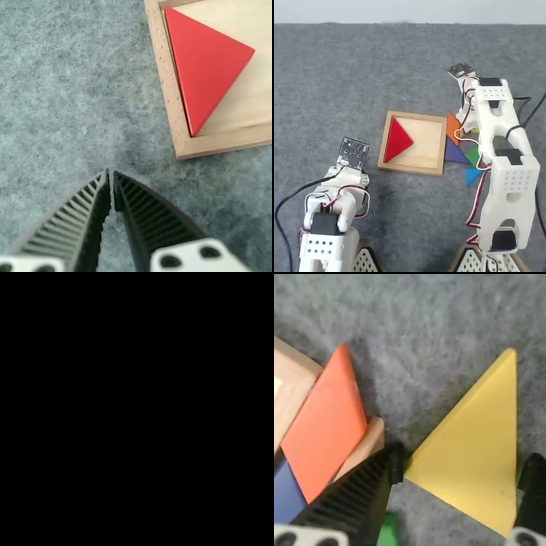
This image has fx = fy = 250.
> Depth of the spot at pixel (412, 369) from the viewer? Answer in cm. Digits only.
10.2
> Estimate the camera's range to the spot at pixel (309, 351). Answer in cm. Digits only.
10.1
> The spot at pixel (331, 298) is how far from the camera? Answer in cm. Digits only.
9.2
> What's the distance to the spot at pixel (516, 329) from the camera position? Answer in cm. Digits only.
9.4
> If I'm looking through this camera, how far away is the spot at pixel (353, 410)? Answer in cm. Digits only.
10.2
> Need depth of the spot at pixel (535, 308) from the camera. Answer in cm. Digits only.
9.1
